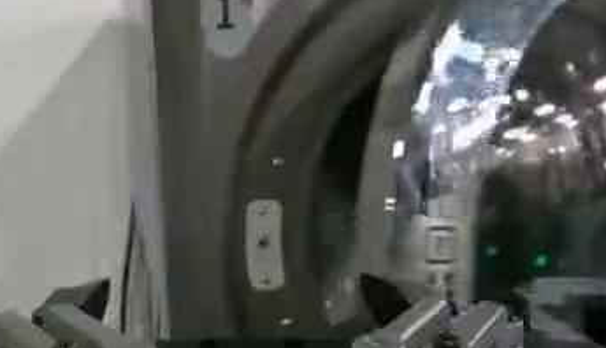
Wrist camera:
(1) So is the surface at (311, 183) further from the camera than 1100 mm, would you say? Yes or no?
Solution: no
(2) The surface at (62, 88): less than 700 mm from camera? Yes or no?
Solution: no
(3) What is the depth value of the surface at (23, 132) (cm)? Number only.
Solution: 115.2
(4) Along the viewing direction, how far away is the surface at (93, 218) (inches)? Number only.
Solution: 47.1
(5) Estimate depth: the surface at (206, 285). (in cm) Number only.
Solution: 53.7
